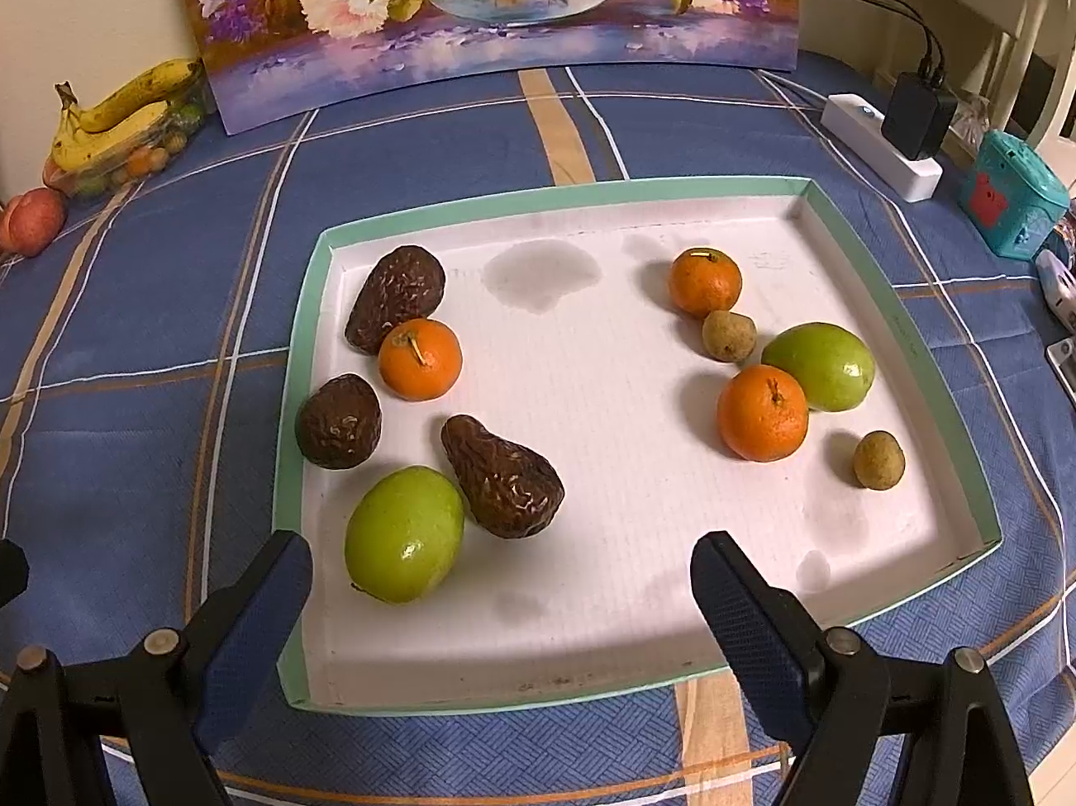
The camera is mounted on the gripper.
Excluding the object nearer the left edge of the view, which one remains, the green apple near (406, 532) or the white power strip?
A) the white power strip
B) the green apple
=> A) the white power strip
Which would a vertical shutter slit moving right-to-left across the frame expose last, the white power strip or the green apple?
A) the green apple
B) the white power strip
=> A) the green apple
When rendering a z-buffer whose values increase with distance from the camera, which has the smaller value, the white power strip or the green apple?
A) the green apple
B) the white power strip
=> A) the green apple
